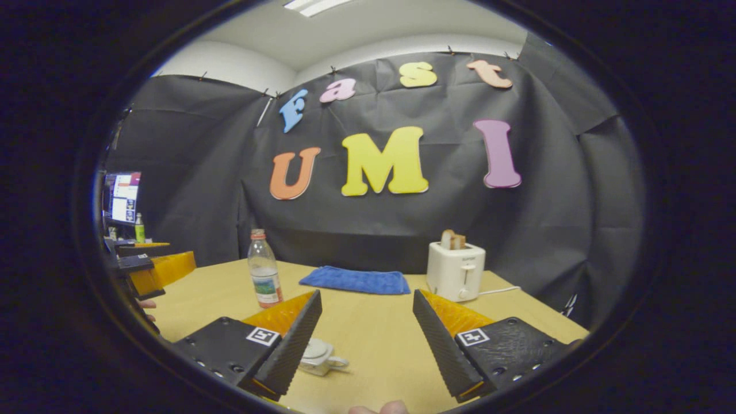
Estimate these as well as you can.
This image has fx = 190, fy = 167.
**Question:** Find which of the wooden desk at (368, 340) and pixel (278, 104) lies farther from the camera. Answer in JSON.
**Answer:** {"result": "pixel (278, 104)"}

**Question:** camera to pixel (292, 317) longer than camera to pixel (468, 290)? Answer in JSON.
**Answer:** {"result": false}

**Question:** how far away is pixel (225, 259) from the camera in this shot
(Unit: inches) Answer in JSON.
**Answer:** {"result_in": 31.9}

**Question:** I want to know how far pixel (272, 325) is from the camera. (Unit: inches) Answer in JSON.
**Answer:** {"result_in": 3.1}

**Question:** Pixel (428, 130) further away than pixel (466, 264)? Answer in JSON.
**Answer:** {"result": true}

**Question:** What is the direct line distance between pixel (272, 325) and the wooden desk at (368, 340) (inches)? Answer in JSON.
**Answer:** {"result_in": 11.1}

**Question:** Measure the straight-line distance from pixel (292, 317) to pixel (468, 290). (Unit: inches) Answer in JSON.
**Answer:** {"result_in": 17.3}

